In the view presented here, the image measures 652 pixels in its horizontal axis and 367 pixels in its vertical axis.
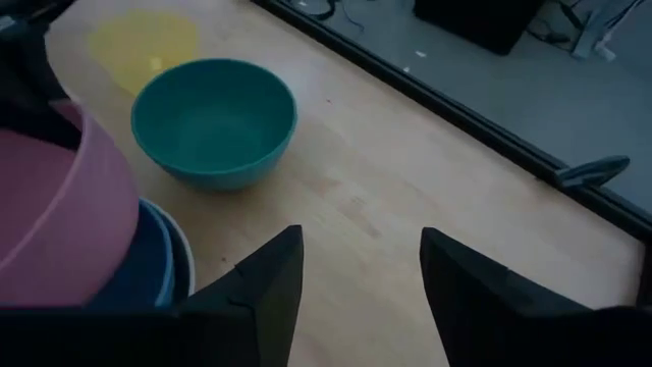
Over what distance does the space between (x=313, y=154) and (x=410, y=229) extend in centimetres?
14.3

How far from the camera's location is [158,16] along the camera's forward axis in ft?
1.48

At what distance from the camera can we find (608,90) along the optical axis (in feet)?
6.21

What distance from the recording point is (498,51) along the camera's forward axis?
1887mm

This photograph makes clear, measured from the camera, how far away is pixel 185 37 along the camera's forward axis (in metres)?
0.44

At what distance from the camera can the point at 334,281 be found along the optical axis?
1.050 feet

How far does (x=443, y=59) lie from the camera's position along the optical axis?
1806 millimetres

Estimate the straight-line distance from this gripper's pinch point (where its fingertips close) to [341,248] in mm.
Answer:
235

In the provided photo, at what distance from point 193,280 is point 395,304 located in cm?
18.6

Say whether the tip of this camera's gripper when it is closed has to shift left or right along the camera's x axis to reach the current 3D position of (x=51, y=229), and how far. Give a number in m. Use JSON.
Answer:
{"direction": "left", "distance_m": 0.133}

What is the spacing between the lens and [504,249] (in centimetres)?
36.6

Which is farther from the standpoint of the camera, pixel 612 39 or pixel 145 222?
pixel 612 39

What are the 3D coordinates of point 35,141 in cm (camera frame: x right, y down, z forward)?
(-20.5, -3.1, 22.7)

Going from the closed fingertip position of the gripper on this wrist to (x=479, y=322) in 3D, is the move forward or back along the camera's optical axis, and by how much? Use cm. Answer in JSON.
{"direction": "back", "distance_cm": 4.0}

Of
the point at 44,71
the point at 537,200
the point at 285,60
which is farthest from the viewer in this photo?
the point at 285,60

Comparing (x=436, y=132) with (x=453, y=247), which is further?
(x=436, y=132)

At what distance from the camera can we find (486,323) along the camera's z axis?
66 millimetres

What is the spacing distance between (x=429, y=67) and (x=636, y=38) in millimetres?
1688

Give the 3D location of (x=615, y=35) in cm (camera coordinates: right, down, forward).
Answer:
(196.2, -102.4, 223.1)

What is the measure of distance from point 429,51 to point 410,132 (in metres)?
1.60

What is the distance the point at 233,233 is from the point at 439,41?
1.94 metres

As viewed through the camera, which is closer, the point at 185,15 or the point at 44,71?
the point at 44,71

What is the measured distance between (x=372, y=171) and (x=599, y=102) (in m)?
2.09

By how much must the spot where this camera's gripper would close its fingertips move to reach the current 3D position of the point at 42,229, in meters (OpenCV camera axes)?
(-0.134, 0.001, 0.031)

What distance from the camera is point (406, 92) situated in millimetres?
475

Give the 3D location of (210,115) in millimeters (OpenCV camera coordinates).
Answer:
(-135, -79, 374)

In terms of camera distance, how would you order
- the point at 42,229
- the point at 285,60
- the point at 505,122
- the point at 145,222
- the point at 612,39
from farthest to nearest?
the point at 612,39 > the point at 505,122 > the point at 285,60 > the point at 145,222 > the point at 42,229
